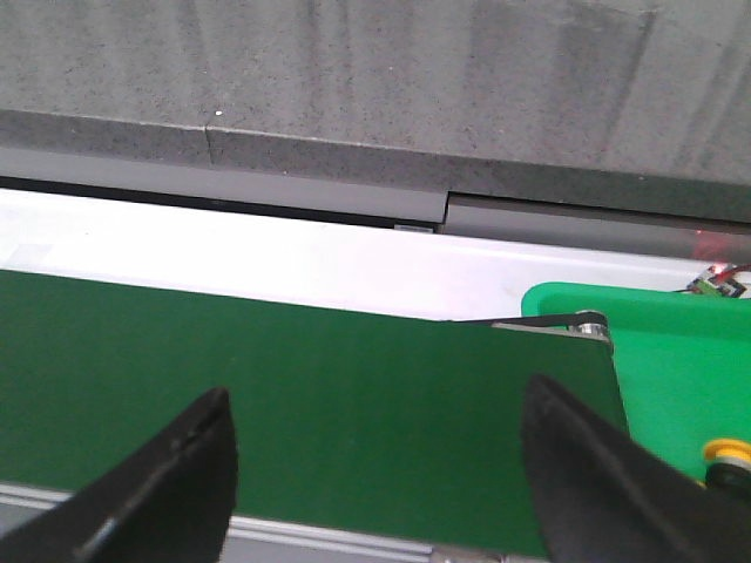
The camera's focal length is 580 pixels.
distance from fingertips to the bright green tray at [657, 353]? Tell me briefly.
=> About 0.418 m.
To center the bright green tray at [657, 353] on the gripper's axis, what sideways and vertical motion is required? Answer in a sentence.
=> It's 0.223 m right and 0.157 m down.
